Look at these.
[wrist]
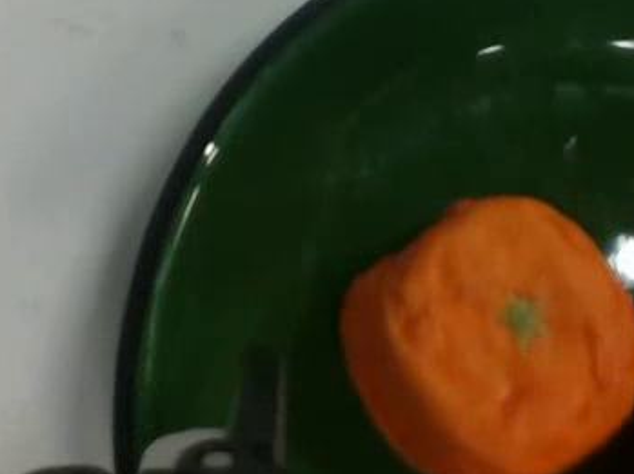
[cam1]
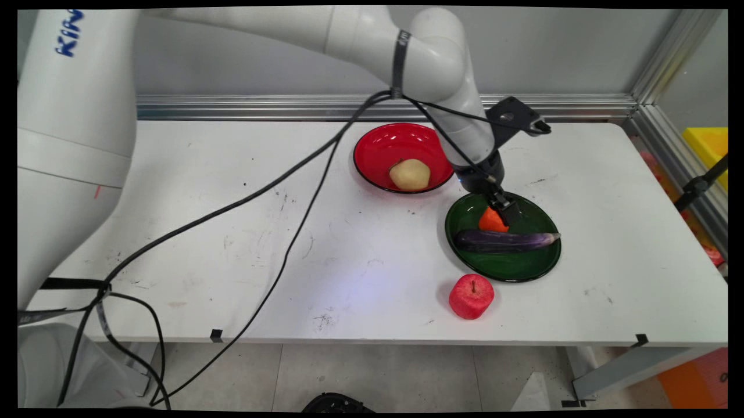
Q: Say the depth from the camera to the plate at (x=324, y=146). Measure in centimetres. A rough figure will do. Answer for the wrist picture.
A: 26 centimetres.
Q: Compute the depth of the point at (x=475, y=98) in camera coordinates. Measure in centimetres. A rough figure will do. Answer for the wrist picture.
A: 27 centimetres.
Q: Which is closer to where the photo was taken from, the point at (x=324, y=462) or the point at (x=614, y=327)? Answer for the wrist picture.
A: The point at (x=614, y=327).
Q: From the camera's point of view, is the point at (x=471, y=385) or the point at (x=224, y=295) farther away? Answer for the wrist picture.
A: The point at (x=224, y=295).
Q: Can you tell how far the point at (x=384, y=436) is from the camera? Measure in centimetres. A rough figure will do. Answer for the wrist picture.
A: 25 centimetres.
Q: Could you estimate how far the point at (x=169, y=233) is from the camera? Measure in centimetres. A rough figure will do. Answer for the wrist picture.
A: 24 centimetres.
